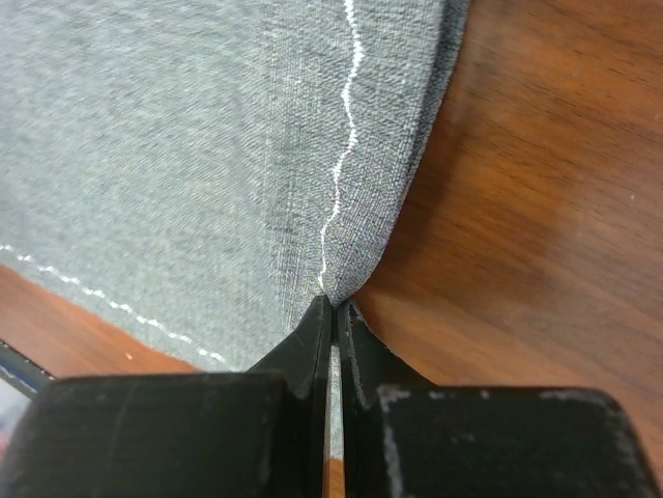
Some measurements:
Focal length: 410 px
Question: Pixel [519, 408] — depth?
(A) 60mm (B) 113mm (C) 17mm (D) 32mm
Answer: D

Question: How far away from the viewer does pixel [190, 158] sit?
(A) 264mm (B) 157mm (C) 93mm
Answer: B

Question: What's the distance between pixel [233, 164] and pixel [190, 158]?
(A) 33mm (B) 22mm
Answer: B

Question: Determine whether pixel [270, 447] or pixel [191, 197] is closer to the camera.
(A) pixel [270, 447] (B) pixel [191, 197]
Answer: A

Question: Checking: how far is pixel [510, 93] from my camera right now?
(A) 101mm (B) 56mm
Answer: A

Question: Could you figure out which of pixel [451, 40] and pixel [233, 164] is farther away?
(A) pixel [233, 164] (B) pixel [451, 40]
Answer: A

